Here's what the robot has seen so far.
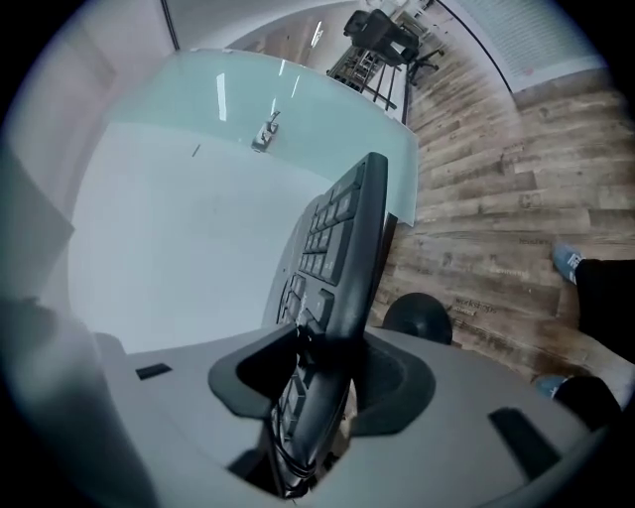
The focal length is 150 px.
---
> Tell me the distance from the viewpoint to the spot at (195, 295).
671 millimetres
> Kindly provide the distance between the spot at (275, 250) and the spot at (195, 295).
522 millimetres
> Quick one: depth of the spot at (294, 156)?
649 millimetres
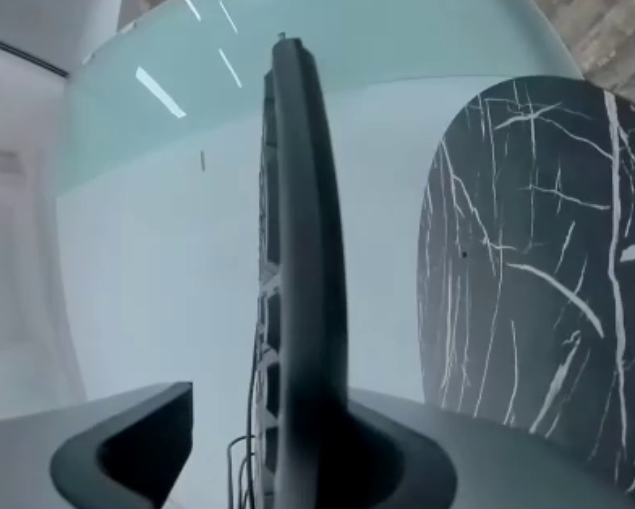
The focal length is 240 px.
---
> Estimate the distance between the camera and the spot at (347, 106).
735 millimetres
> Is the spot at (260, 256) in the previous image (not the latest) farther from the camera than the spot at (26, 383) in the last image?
nope
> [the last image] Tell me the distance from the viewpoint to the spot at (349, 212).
774 millimetres
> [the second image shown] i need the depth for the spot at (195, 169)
812 millimetres
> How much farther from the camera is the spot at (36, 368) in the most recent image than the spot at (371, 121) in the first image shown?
256 millimetres
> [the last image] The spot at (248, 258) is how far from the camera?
823 millimetres
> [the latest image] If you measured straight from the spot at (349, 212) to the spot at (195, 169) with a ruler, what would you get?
579 millimetres
